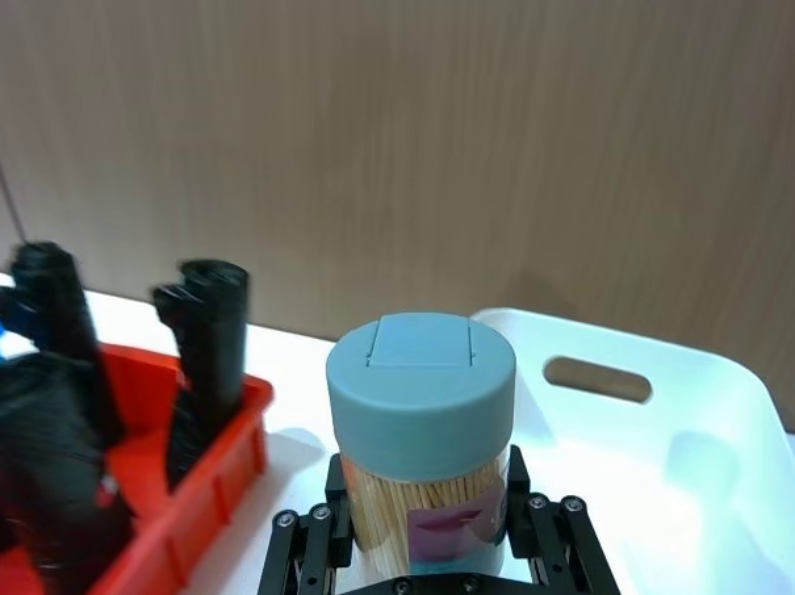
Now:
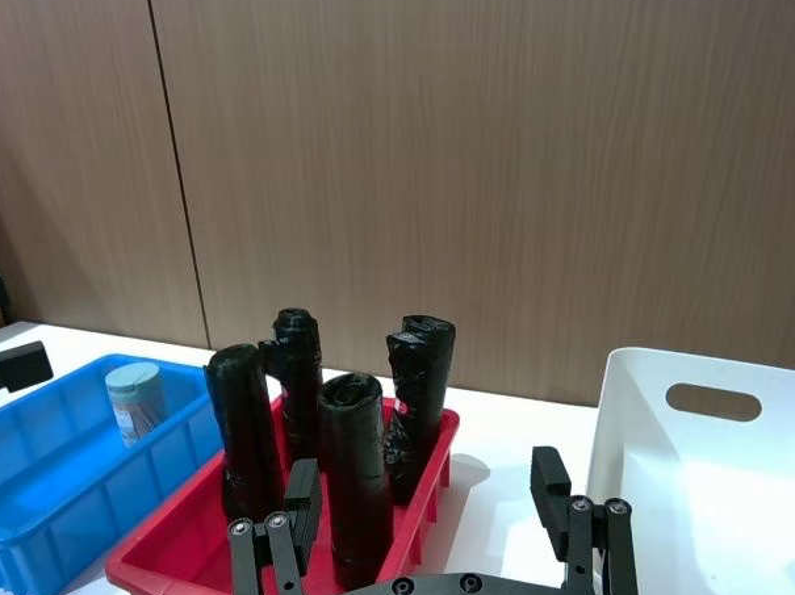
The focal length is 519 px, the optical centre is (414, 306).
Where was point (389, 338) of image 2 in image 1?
[158, 292]
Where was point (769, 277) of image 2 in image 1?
[684, 227]
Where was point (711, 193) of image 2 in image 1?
[623, 111]
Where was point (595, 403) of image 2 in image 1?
hidden
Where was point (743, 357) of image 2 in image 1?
[645, 322]
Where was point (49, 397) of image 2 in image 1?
out of view
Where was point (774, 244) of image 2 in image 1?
[694, 185]
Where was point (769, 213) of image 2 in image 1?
[692, 142]
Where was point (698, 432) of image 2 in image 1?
[577, 413]
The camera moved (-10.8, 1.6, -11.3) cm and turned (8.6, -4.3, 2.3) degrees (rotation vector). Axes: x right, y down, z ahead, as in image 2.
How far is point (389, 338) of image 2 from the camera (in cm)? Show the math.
Match in image 1: (158, 292)
Lens distortion: small
Corrected for the turn = (158, 292) rotated by (-8.6, 4.3, -2.3) degrees = (204, 379)
Parallax in x = 204 - 389 = -185 px
Pixels from centre = 204 - 414 = -210 px
Depth = (focal length × move right - pixels from centre × move ahead) / parallax = (519 × (-10.8) - (-210) × (-11.3)) / (-185) = (-5605.2 - 2373) / (-185) = -7978.2 / (-185) = 43.1 cm
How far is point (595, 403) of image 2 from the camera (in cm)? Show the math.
Match in image 1: hidden, so can't triangulate
Depth by eye ≈ 60.2 cm
